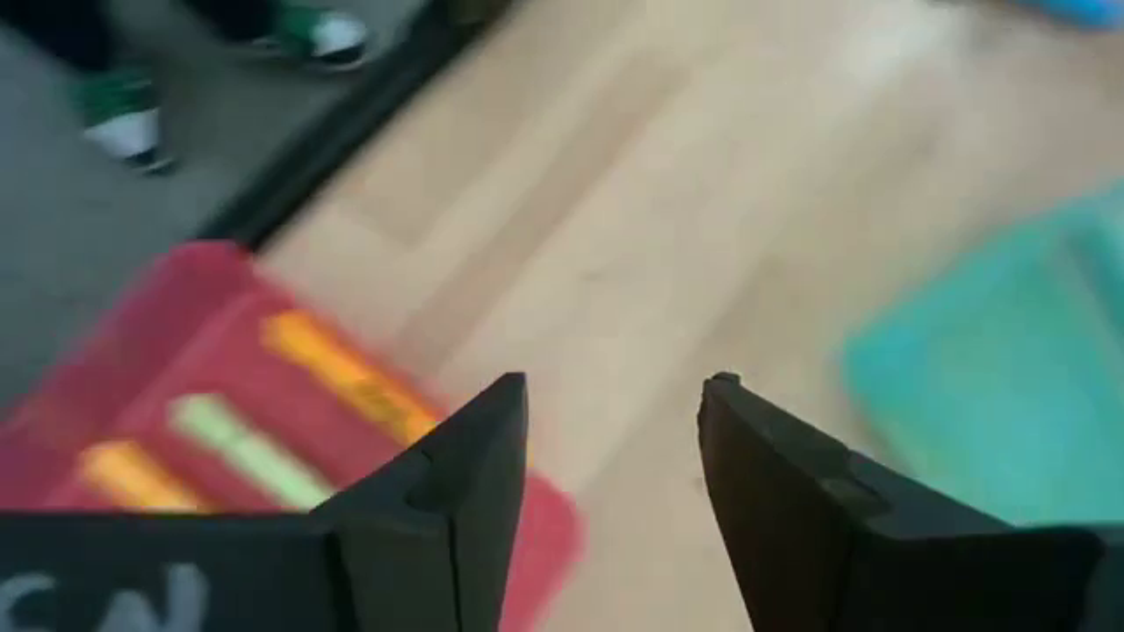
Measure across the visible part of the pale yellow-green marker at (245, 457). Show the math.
Real span ≈ 1.7 cm
Edge pixels: (237, 470), (262, 435)
Span in the image = √((262 − 237)² + (470 − 435)²) = 43 px
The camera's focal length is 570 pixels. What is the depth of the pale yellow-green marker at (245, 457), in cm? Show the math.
Distance from the camera = focal length × real span ÷ span in the image = 570 × 1.7 ÷ 43 = 22.5 cm
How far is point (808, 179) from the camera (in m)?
0.326
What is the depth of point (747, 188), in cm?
31.8
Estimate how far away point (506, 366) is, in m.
0.281
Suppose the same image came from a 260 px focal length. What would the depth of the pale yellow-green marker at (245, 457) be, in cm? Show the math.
Distance from the camera = focal length × real span ÷ span in the image = 260 × 1.7 ÷ 43 = 10.3 cm
